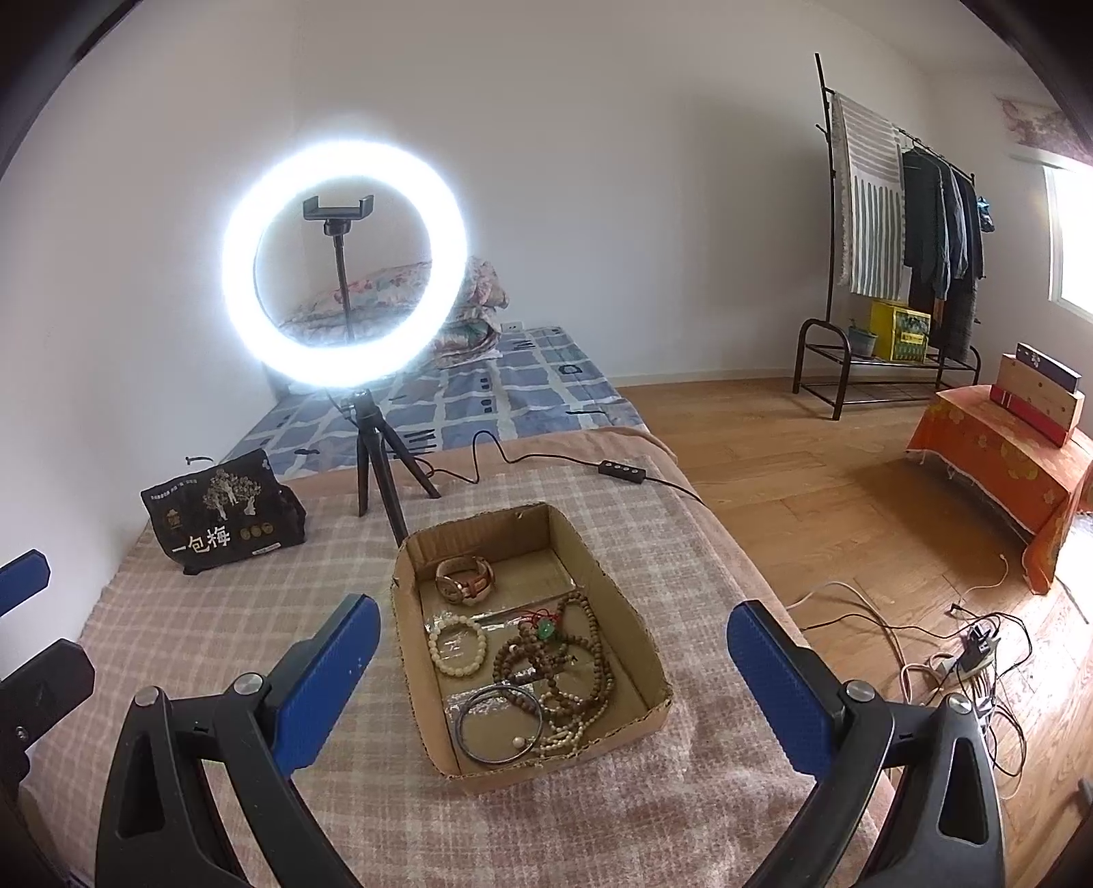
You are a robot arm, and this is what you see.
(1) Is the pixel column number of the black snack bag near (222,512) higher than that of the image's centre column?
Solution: no
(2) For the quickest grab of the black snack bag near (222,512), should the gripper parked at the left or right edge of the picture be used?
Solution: left
